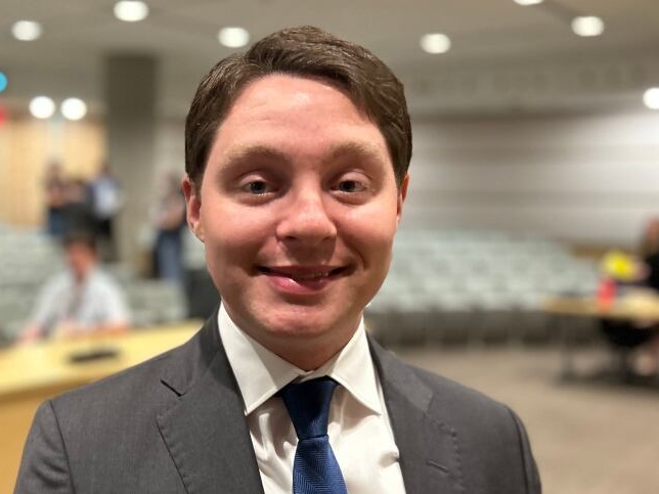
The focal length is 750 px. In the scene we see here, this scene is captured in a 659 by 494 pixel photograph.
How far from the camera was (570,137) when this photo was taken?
480 inches

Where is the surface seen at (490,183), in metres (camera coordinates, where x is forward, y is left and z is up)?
(13.16, -2.85, 1.12)

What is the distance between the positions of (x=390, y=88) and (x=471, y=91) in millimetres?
9327

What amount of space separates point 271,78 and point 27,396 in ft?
9.38

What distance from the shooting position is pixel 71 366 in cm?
378

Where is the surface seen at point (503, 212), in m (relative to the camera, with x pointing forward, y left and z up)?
(13.06, -3.06, 0.61)

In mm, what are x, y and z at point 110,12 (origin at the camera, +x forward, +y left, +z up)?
(6776, 1984, 2119)

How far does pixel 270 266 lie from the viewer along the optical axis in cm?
96

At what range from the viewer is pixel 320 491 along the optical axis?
39.8 inches

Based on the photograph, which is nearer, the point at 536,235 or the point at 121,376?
the point at 121,376

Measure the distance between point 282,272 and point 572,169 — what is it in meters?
12.1

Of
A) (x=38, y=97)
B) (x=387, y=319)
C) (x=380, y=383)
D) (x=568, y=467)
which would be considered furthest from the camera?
(x=38, y=97)

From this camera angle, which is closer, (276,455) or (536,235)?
(276,455)

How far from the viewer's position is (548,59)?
8987mm

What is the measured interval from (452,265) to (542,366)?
240 cm

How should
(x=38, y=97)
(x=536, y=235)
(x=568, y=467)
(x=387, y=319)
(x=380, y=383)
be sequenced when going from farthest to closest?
1. (x=536, y=235)
2. (x=38, y=97)
3. (x=387, y=319)
4. (x=568, y=467)
5. (x=380, y=383)

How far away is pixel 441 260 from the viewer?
397 inches

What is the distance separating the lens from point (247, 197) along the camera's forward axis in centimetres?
96

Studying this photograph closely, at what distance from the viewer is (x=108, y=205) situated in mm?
10182

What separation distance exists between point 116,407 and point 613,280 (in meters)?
6.92

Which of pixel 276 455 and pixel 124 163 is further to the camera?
pixel 124 163

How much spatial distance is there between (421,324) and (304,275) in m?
7.97

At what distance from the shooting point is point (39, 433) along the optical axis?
3.35 feet
